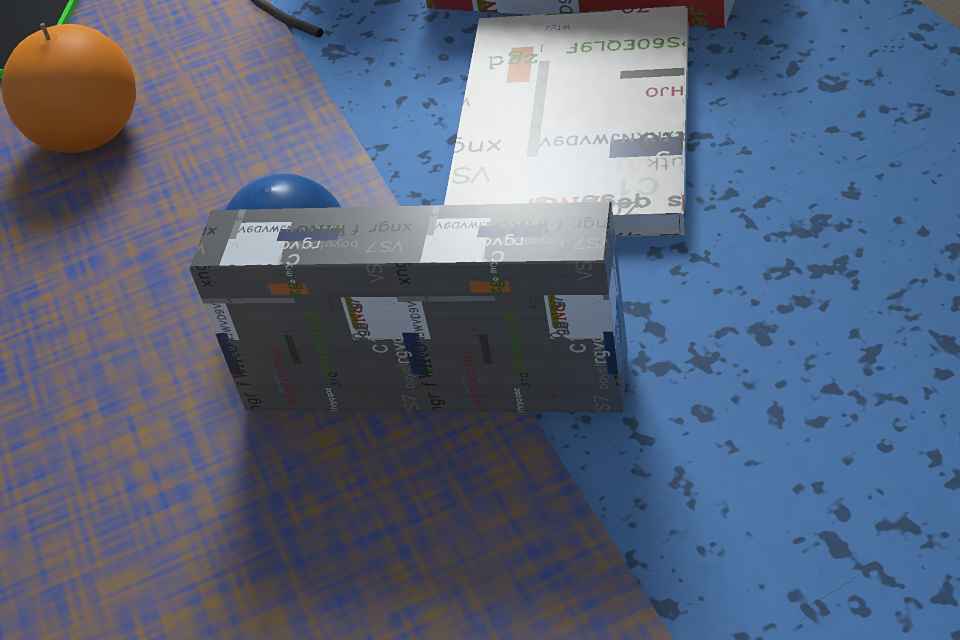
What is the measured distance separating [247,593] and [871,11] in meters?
0.503

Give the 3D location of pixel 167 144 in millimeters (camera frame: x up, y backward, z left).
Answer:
(104, -871, 186)

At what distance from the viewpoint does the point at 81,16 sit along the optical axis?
38.83 inches

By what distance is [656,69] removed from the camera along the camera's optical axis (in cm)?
83.0

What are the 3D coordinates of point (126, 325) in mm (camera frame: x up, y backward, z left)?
(-3, -766, 185)

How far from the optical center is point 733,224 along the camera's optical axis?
2.475 ft

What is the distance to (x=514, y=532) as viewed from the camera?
0.637 m

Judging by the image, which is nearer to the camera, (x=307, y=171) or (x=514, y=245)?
(x=514, y=245)

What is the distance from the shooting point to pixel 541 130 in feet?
2.647

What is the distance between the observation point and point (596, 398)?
66.9cm

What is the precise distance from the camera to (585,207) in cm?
63.1

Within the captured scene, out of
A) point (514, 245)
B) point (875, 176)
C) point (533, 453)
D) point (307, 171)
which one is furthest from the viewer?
point (307, 171)

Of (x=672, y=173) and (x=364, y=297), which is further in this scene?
(x=672, y=173)

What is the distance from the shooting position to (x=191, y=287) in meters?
0.779

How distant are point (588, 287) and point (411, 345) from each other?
0.297 ft

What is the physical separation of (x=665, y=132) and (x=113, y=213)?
314 millimetres

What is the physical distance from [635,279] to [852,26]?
9.38 inches
